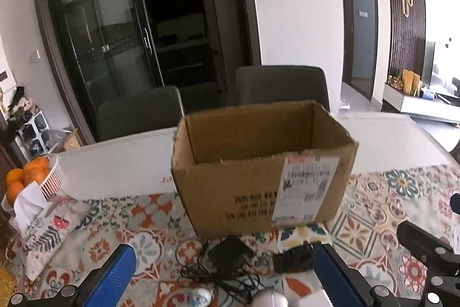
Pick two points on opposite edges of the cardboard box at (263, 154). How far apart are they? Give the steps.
Actual size ≈ 20.1 cm
Edge pixels: (257, 104), (273, 227)
Size in pixels = √((273 - 257)² + (227 - 104)²) = 124 px
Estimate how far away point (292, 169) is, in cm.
24.2
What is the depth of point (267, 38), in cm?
112.4
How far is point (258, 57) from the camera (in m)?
1.217
